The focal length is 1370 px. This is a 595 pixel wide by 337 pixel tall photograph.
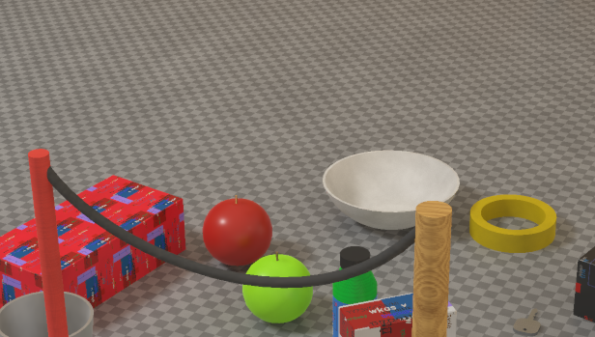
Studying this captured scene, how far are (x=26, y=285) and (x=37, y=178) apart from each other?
0.416m

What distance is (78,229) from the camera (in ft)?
4.924

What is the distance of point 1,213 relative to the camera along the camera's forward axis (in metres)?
1.680

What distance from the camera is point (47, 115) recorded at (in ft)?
6.379

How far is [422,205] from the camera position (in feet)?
3.240

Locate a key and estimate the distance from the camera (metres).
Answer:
(527, 324), 1.435 metres

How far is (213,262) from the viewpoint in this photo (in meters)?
1.568

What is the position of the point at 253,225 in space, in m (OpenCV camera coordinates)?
(-0.049, 0.064, 1.522)

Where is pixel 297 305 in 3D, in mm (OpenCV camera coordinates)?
(1, 143, 1421)

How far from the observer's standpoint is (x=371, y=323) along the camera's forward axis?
111.1 centimetres

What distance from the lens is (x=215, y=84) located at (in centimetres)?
203.8

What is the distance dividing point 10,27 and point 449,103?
772 mm

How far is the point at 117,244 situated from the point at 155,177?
0.287 metres

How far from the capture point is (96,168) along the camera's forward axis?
70.45 inches

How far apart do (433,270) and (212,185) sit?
30.71 inches
